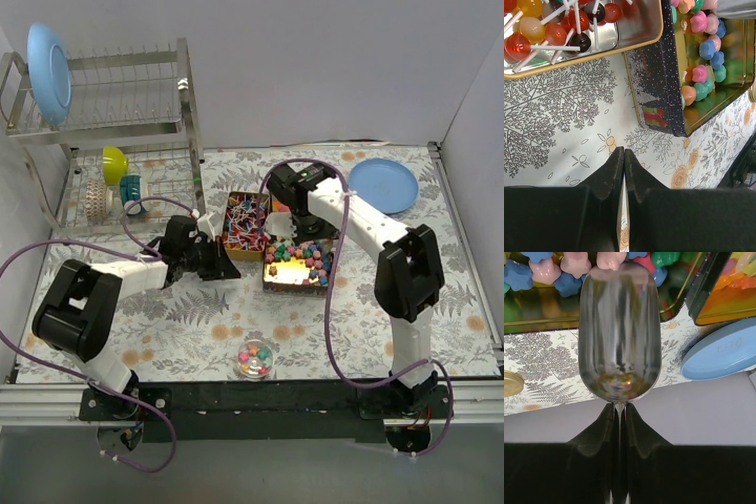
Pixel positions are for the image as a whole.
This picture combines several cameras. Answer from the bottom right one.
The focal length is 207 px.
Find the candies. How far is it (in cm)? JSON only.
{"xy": [515, 275], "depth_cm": 15.3}
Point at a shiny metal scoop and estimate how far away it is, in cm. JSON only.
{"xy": [620, 330], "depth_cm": 13.2}
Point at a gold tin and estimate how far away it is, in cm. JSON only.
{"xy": [533, 307], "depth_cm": 17.5}
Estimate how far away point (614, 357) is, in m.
0.129
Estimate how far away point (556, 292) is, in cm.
18.6
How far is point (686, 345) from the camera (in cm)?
35.5
